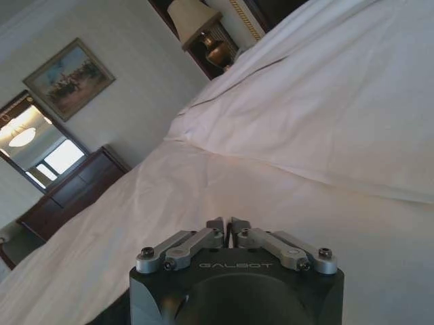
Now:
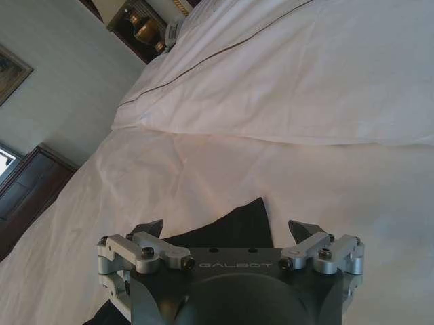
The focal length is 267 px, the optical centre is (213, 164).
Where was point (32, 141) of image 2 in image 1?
[100, 142]
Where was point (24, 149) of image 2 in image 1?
[92, 147]
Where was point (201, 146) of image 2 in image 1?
[229, 170]
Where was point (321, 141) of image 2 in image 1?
[374, 189]
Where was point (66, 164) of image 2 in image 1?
[121, 165]
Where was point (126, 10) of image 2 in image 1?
[202, 33]
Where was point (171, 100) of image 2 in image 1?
[211, 115]
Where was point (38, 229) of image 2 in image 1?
[74, 224]
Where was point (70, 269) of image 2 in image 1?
[71, 275]
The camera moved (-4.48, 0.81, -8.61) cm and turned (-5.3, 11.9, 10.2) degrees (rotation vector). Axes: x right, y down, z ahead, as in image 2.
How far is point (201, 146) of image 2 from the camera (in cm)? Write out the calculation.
Match in image 1: (229, 170)
Lens distortion: small
Corrected for the turn = (229, 170) rotated by (5.3, -11.9, -10.2) degrees = (172, 147)
Disparity in x = 172 - 201 = -29 px
Pixels from centre = 172 - 213 = -41 px
Depth = (focal length × move right - pixels from centre × move ahead) / disparity = (267 × (-4.48) - (-41) × (-8.61)) / (-29) = (-1196.16 - 353.01) / (-29) = -1549.17 / (-29) = 53.4 cm
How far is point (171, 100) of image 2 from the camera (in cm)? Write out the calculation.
Match in image 1: (211, 115)
Lens distortion: small
Corrected for the turn = (211, 115) rotated by (5.3, -11.9, -10.2) degrees = (143, 94)
Disparity in x = 143 - 171 = -28 px
Pixels from centre = 143 - 213 = -70 px
Depth = (focal length × move right - pixels from centre × move ahead) / disparity = (267 × (-4.48) - (-70) × (-8.61)) / (-28) = (-1196.16 - 602.7) / (-28) = -1798.86 / (-28) = 64.2 cm
